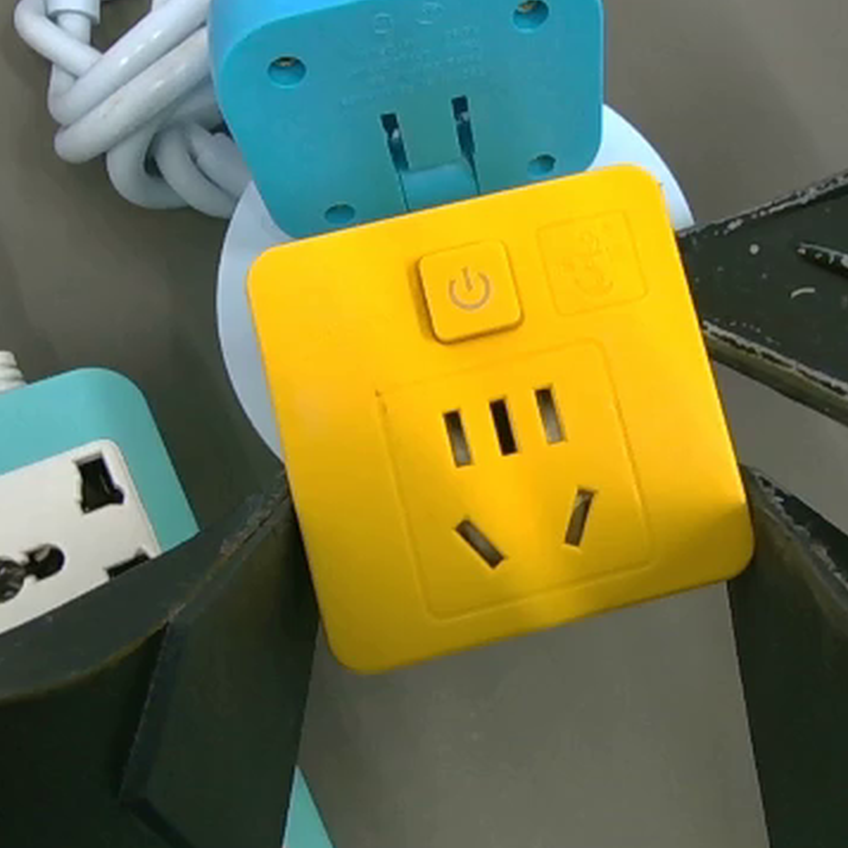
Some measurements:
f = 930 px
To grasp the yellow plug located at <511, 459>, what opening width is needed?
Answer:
About 58 millimetres
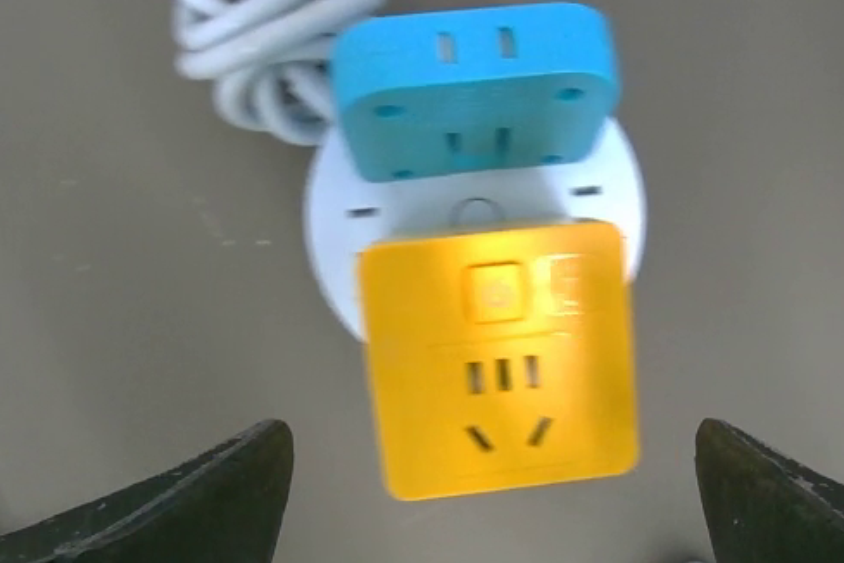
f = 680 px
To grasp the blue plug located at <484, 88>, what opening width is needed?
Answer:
About 61 millimetres
